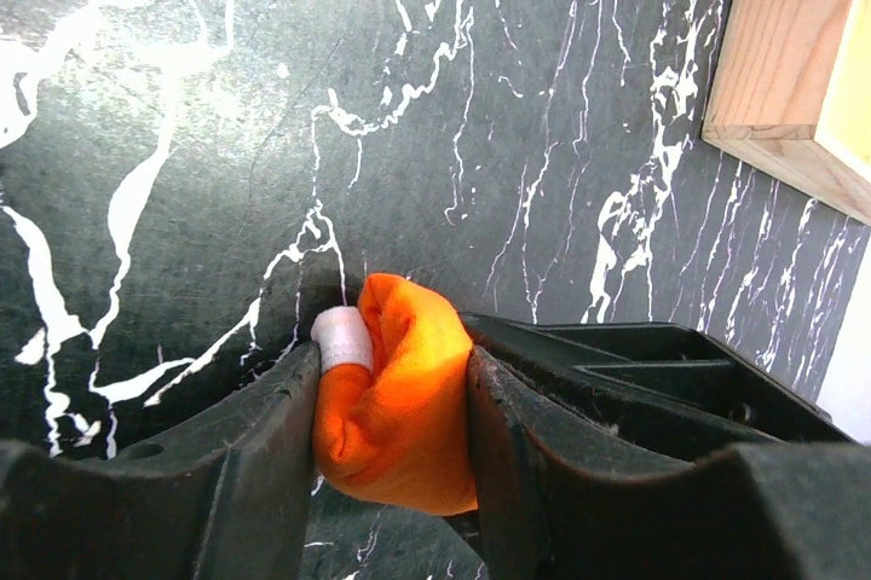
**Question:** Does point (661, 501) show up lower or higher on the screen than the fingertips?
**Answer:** lower

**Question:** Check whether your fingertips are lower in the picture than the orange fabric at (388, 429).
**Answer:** no

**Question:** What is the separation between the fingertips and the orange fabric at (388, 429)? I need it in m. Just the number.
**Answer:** 0.033

